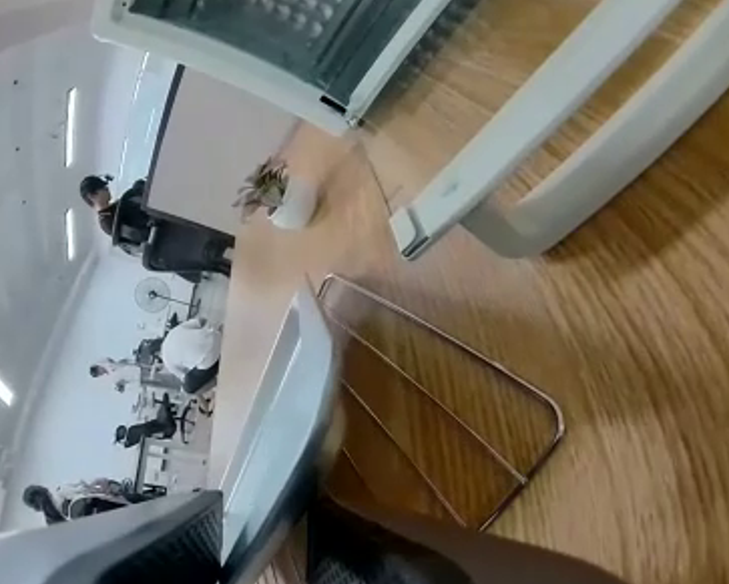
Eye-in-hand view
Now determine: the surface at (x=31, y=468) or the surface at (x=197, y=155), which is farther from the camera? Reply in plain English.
The surface at (x=31, y=468) lies farther out.
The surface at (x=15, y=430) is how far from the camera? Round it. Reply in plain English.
It's 84 inches away.
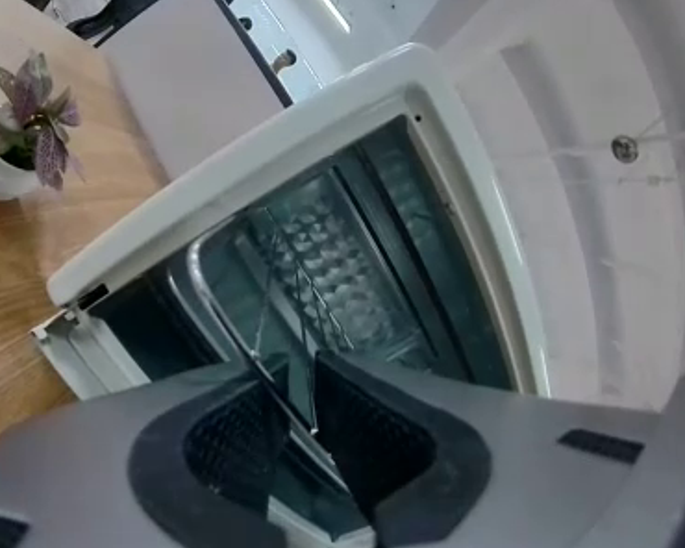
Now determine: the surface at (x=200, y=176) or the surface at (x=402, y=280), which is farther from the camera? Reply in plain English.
The surface at (x=402, y=280) lies farther out.
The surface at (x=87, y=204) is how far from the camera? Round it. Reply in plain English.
It's 7 inches away.
